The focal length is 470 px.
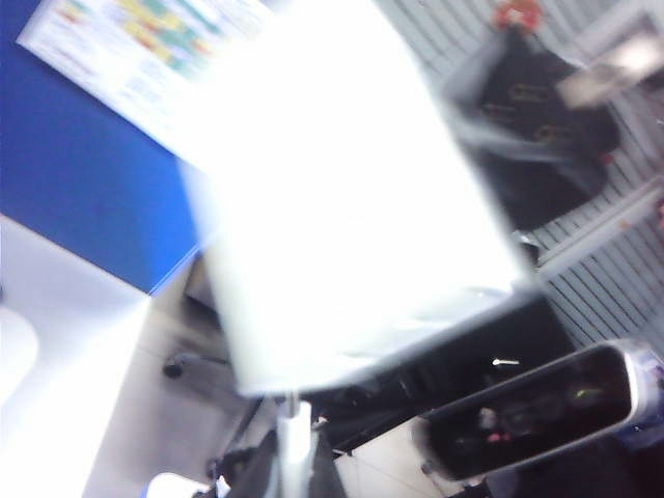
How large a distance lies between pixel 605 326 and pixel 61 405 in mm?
3005

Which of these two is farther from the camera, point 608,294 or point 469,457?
point 608,294

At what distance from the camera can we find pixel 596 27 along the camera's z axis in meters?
1.838

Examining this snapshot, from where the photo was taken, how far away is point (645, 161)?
223.8 centimetres

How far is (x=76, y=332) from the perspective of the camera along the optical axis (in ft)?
2.086

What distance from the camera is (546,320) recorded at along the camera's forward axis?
0.160 m

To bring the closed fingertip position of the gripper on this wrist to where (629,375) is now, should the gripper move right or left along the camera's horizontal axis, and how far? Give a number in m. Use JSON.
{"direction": "right", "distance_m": 0.093}

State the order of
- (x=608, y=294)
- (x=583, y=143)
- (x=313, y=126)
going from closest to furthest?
1. (x=313, y=126)
2. (x=583, y=143)
3. (x=608, y=294)

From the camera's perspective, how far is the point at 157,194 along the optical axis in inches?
26.25

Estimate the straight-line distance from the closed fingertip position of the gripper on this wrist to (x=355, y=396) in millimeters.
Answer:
440

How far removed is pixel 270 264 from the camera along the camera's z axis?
0.080 meters

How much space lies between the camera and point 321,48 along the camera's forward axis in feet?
0.275

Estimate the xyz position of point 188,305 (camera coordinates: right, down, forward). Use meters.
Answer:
(-0.624, 0.226, 1.930)

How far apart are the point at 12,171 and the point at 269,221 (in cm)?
70.1

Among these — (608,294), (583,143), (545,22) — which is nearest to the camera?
(583,143)

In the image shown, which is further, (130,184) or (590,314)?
(590,314)

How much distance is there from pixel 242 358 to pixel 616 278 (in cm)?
300.4

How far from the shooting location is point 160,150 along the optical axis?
2.063ft

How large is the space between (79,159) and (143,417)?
1.095 metres

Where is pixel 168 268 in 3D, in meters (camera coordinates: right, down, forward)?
(-0.271, 0.028, 0.744)

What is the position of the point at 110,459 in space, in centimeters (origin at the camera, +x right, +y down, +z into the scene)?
(-64.1, 58.1, 131.7)

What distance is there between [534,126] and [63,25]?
0.578m

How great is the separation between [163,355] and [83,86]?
4.227 feet

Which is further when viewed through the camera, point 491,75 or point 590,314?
point 590,314

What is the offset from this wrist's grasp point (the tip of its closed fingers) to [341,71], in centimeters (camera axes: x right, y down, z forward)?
(0.9, -6.9, -1.2)

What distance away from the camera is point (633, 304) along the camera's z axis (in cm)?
276.6

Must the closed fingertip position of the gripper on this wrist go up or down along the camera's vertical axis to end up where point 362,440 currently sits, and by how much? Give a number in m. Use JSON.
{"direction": "down", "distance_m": 0.170}
